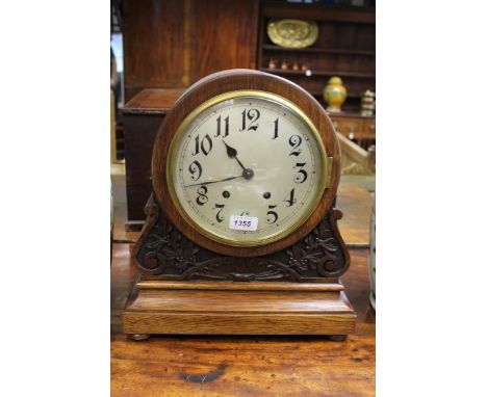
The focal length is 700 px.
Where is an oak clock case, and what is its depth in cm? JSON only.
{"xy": [241, 215], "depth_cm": 103.2}
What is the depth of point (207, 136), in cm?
99.5
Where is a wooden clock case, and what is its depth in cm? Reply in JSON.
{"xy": [239, 273], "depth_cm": 105.8}
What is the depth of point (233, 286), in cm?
105.0
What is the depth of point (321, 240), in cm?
106.3
